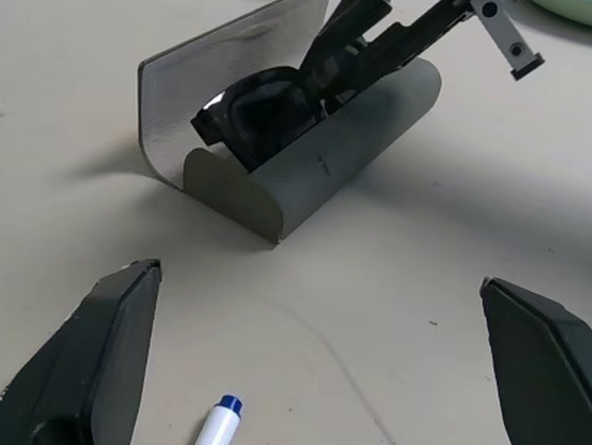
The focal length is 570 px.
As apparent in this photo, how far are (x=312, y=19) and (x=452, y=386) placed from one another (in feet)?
0.757

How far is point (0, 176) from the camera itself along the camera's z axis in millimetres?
254

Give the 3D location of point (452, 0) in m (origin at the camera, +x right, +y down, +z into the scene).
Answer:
(0.065, -0.092, 0.245)

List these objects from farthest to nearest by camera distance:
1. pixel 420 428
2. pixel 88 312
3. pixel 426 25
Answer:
pixel 426 25, pixel 420 428, pixel 88 312

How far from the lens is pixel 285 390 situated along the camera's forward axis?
0.190 meters

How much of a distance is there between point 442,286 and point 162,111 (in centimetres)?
14.7

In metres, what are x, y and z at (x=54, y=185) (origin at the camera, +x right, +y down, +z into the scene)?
(-0.109, -0.016, 0.253)

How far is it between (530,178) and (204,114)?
0.165 meters

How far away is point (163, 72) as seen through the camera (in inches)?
9.88

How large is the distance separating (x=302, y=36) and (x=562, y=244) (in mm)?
183

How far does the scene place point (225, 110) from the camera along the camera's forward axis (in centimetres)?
25.7

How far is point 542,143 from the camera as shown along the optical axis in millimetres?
319

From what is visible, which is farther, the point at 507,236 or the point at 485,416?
the point at 507,236

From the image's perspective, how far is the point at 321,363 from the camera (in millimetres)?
199

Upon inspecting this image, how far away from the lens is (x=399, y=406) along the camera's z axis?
0.189 metres

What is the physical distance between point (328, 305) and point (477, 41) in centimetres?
27.5

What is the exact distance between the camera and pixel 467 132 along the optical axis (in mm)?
323

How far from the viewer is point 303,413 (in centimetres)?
18.4

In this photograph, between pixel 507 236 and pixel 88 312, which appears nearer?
pixel 88 312

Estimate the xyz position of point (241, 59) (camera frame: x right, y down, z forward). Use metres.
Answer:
(-0.028, -0.082, 0.295)

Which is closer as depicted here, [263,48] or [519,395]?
[519,395]

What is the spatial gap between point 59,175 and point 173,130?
0.057m

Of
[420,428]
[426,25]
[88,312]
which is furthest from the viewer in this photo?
[426,25]
